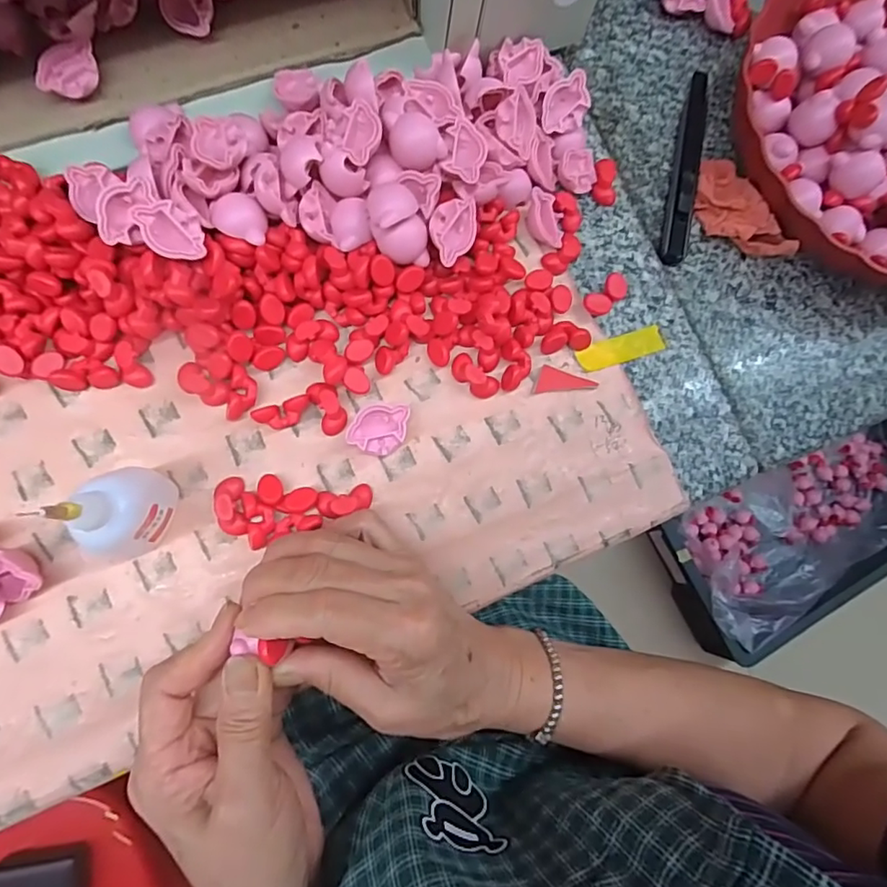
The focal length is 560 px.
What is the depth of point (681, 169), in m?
0.38
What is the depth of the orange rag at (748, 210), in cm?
37.4
